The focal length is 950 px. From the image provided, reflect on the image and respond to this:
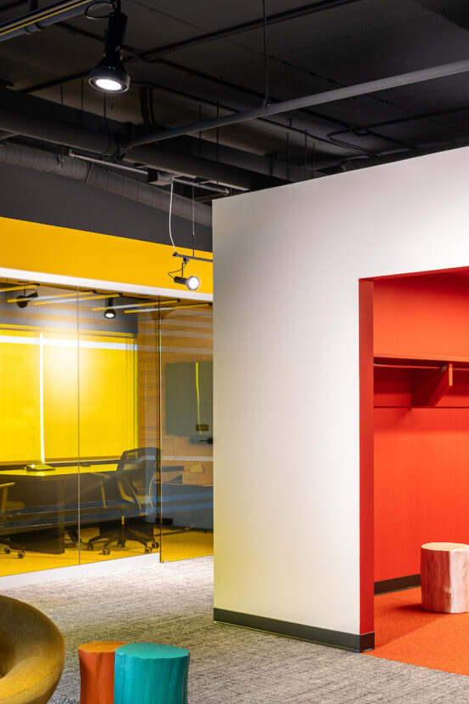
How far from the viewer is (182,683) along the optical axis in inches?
167

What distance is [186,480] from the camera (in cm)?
1071

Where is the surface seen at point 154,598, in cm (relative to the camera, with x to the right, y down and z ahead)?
(-69, 213, 817)

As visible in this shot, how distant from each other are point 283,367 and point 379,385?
158cm

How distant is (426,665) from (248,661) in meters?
1.12

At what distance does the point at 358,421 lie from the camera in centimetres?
644

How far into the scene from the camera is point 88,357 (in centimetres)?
960

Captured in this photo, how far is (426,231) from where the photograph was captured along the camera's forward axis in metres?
6.12

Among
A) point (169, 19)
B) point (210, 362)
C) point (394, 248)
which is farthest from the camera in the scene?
point (210, 362)

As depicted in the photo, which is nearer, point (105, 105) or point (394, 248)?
point (394, 248)

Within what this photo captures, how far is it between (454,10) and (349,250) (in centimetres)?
234

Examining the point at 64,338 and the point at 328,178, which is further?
the point at 64,338

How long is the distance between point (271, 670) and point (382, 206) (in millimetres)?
3077

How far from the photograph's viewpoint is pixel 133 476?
10.1 metres

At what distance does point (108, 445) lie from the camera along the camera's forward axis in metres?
9.84

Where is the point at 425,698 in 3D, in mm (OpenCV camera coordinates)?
(1069, 1944, 5339)

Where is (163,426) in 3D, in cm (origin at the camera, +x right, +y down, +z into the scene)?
(-78, 82, 1045)

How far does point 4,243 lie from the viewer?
8.51 metres

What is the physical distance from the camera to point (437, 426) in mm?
8796

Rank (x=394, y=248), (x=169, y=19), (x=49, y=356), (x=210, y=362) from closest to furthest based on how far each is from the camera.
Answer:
(x=394, y=248) < (x=169, y=19) < (x=49, y=356) < (x=210, y=362)

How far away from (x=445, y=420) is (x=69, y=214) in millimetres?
5316

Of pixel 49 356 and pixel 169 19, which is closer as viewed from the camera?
pixel 169 19

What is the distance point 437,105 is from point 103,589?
227 inches
